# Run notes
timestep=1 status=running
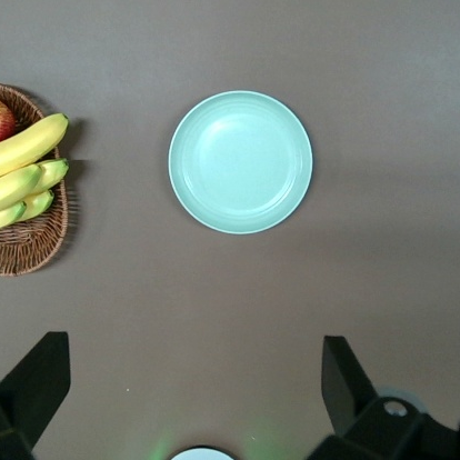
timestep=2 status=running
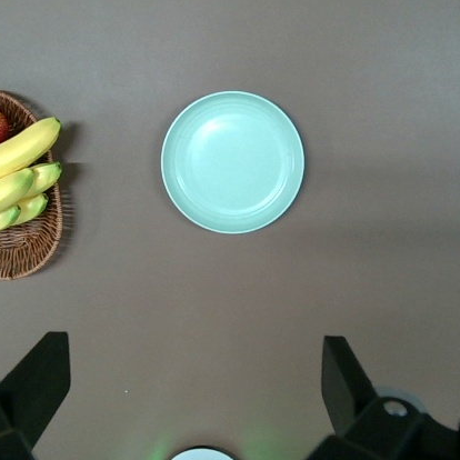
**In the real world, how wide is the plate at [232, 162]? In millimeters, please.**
About 201 mm.

